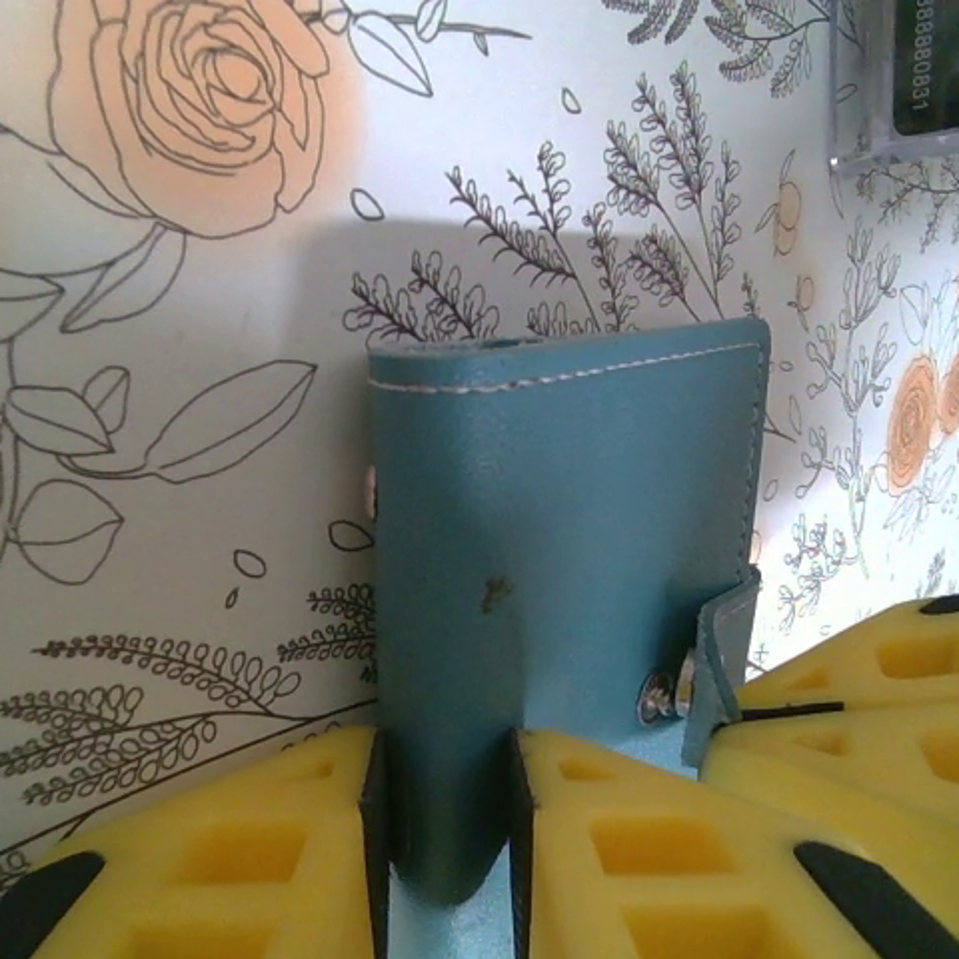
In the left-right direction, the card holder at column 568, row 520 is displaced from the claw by 13 mm right.
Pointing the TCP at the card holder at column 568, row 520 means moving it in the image up.
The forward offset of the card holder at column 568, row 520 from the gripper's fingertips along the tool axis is 8 mm.
